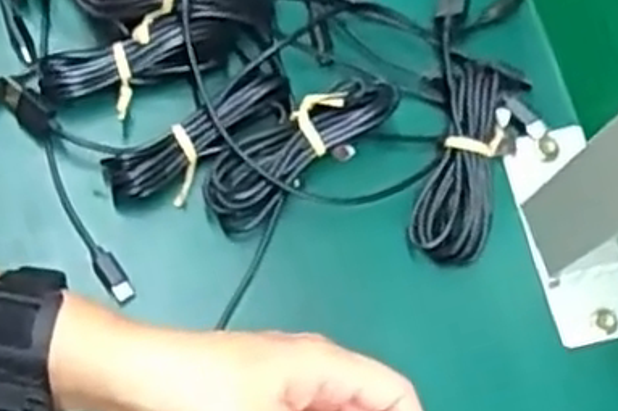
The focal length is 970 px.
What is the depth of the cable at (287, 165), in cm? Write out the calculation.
Endpoints: (215, 223), (383, 82)
True size ≈ 9.9 cm
Size in the image = sqrt((383 - 215)^2 + (223 - 82)^2) = 219 px
Distance from the camera = focal length * true size / size in the image = 970 * 9.9 / 219 = 43.8 cm
